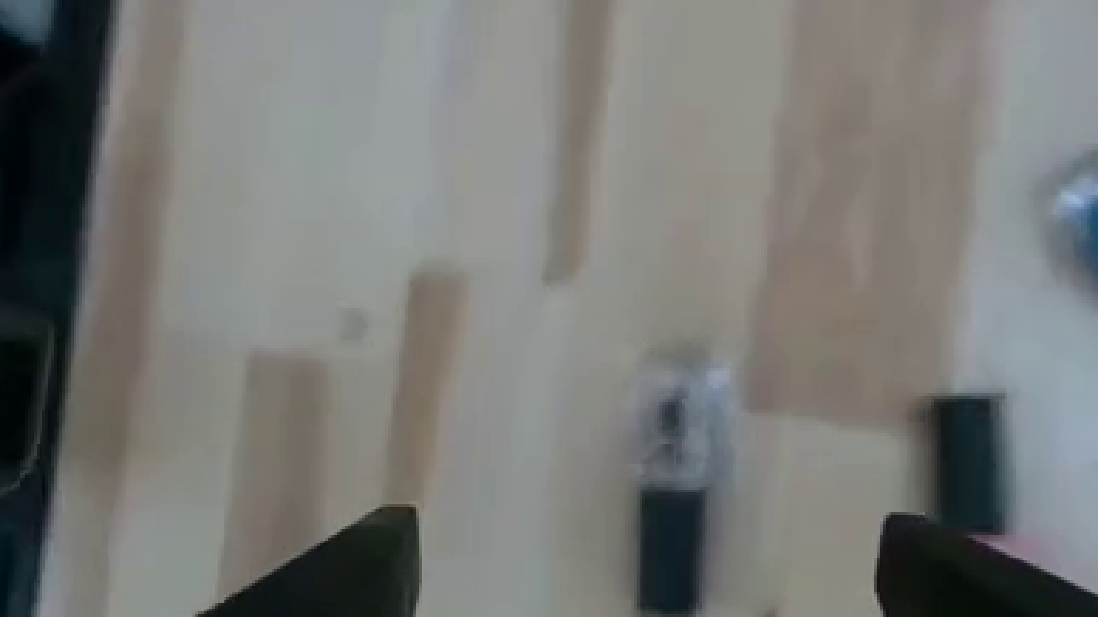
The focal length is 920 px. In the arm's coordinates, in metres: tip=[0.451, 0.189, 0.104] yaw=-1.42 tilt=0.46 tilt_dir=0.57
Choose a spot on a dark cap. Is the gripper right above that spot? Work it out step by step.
Dark cap: at (672, 556)
Spot straight below the gripper: (702, 504)
Error right in the picture ≈ -0.007 m
Error up in the picture ≈ -0.012 m
Picture right, in the arm's axes = (cos(yaw), sin(yaw)) = (cos(-1.42), sin(-1.42)) = (0.150, -0.989)
Picture up, in the arm's axes = (-sin(yaw), cos(yaw)) = (0.989, 0.150)
Move = error right · picture right + error up · picture up = -0.007 · (0.150, -0.989) + (-0.012) · (0.989, 0.150) = (-0.013, 0.005) m
New position = tip + move = (0.451, 0.189) + (-0.013, 0.005) = (0.438, 0.194) m
Distance to move = √((-0.013)² + 0.005²) = 0.014 m
Lined up (within 0.02 m)? 0.014 < 0.02, so yes
